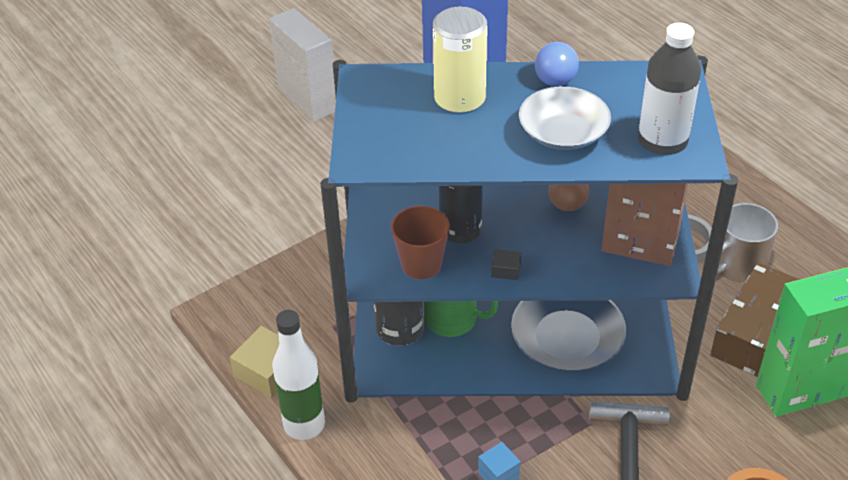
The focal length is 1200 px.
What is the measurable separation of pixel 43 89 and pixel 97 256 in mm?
798

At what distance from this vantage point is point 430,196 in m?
1.729

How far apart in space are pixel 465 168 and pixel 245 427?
62.47 inches

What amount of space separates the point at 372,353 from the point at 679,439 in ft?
1.527

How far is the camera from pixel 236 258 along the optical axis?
3261 millimetres

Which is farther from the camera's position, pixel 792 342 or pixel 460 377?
pixel 460 377

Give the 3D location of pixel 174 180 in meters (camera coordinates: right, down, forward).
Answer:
(-0.727, -0.173, 3.485)

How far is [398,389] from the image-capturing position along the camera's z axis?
1.752 meters

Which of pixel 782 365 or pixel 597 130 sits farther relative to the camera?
pixel 782 365

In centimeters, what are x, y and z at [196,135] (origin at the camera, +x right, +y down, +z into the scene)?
(-68.9, -31.6, 362.2)

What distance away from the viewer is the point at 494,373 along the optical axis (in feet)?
5.803

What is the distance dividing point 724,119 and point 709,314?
6.222 ft

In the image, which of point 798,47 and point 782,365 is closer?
point 782,365

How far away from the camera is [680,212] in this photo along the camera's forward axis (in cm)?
154.9

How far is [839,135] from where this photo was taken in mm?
3559

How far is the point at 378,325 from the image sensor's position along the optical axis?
1.795m

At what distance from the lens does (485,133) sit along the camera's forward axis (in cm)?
150.1
